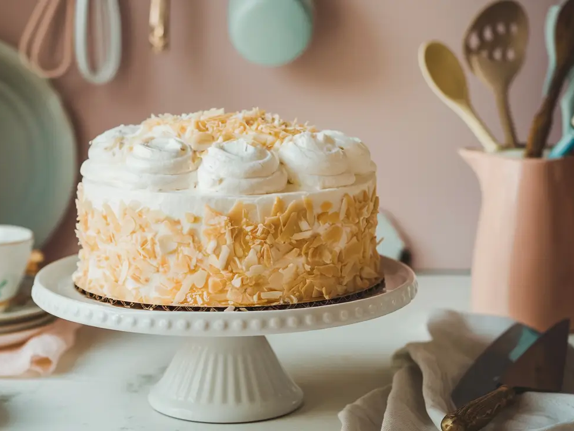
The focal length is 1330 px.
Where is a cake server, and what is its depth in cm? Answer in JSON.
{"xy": [513, 376], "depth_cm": 104.0}
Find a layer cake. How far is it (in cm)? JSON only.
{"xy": [225, 213], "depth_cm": 95.7}
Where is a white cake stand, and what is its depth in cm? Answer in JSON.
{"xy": [220, 345], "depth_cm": 104.7}
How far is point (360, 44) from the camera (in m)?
1.390
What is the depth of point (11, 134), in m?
1.412
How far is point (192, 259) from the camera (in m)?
0.964
